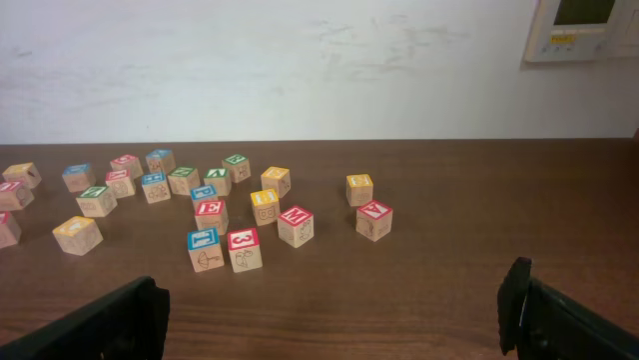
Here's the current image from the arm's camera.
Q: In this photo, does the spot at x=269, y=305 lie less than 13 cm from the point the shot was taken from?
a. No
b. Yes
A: a. No
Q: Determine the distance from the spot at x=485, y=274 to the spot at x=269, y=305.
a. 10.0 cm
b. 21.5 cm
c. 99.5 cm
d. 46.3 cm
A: b. 21.5 cm
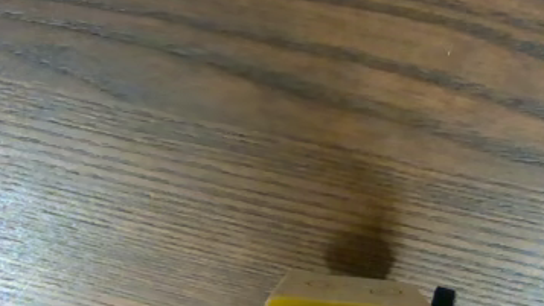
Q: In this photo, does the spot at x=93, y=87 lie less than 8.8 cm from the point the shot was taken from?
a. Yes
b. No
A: b. No
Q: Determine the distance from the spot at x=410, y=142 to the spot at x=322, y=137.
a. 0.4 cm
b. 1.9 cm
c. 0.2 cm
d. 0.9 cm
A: b. 1.9 cm
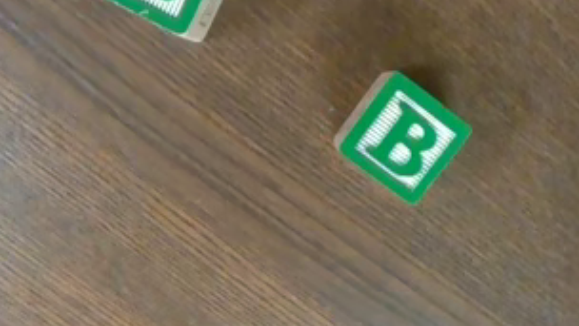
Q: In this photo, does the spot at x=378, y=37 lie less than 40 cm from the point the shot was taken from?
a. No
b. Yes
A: b. Yes
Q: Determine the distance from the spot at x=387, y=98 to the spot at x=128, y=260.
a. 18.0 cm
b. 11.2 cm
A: b. 11.2 cm
